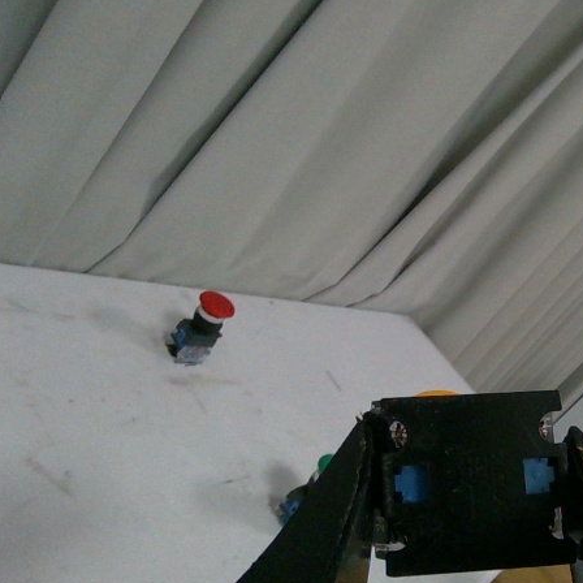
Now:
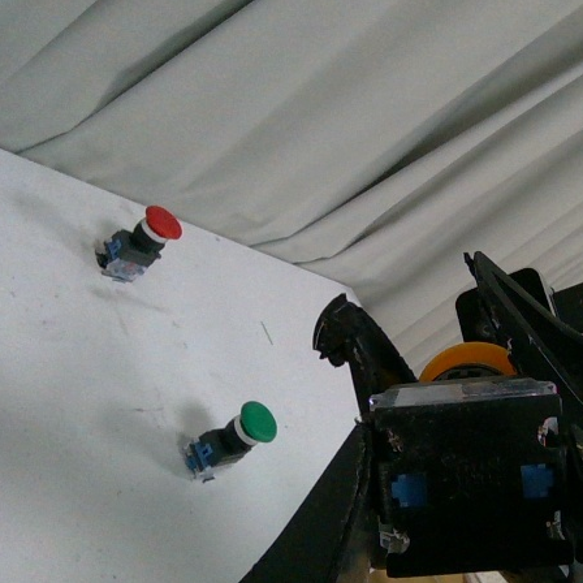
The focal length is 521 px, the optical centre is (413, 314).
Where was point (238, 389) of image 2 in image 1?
[315, 442]
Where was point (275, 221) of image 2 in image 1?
[319, 274]
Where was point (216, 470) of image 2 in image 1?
hidden
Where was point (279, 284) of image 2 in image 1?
[336, 330]
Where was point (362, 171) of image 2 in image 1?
[389, 208]
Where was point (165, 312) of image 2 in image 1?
[236, 384]
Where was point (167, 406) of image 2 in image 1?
[253, 472]
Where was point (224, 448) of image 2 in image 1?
hidden
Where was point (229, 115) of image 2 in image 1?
[255, 191]
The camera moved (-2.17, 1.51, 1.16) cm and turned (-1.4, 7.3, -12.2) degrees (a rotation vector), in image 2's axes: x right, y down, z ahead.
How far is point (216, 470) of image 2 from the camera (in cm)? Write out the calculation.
In image 1: hidden, so can't triangulate
Depth: about 45.2 cm
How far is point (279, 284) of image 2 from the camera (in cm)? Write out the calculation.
In image 1: (336, 330)
Lens distortion: small
Corrected for the turn = (336, 330) rotated by (1.4, -7.3, 12.2) degrees = (267, 293)
Disparity in x = 267 - 279 = -12 px
Pixels from centre = 267 - 413 = -146 px
Depth = (focal length * move right - pixels from centre * move ahead) / disparity = (521 * (-2.17) - (-146) * 1.16) / (-12) = (-1130.57 - (-169.36)) / (-12) = -961.21 / (-12) = 80.1 cm
